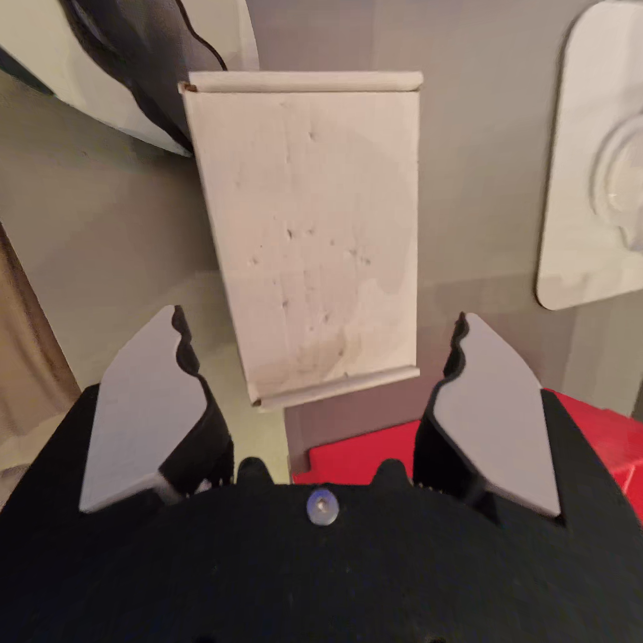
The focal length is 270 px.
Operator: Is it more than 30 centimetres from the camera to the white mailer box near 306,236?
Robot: nope
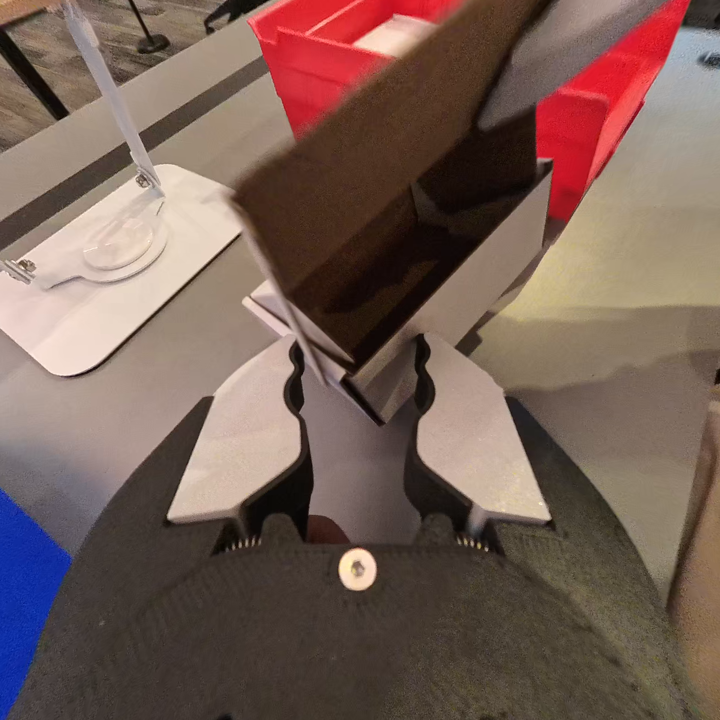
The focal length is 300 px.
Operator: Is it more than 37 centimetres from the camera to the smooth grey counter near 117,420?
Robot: nope
